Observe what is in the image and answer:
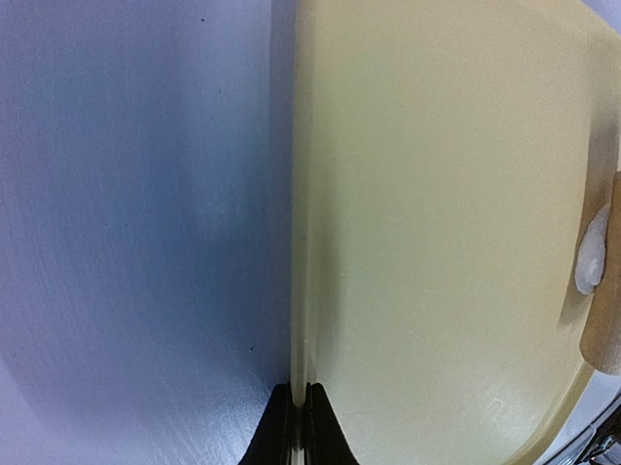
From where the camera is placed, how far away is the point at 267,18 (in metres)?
0.064

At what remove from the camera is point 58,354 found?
0.072m

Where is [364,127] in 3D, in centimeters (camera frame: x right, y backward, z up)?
(1.4, -8.0, 2.6)

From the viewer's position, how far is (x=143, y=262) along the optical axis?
0.238 ft

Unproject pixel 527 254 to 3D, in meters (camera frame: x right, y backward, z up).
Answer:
(0.090, -0.118, -0.010)

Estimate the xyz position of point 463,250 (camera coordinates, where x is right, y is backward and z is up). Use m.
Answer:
(0.051, -0.104, -0.006)

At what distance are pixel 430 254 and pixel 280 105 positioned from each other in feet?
0.206

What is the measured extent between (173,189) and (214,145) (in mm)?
14

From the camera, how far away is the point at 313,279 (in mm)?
87

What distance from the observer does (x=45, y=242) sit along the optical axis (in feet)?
0.209

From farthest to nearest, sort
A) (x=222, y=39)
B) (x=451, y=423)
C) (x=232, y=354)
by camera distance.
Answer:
(x=451, y=423), (x=232, y=354), (x=222, y=39)

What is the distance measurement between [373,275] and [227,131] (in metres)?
0.055

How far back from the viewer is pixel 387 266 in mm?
94

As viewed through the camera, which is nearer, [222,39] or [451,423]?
[222,39]

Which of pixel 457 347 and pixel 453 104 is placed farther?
pixel 457 347

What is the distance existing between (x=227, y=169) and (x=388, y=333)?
6.9cm

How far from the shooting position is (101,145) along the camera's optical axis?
6.2 cm

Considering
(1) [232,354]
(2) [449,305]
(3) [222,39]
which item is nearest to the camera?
(3) [222,39]

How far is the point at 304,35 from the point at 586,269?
0.173m

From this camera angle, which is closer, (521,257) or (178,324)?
(178,324)

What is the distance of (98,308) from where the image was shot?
0.237ft

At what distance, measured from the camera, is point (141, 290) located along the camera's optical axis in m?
0.074

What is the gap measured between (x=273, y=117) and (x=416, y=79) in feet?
0.135
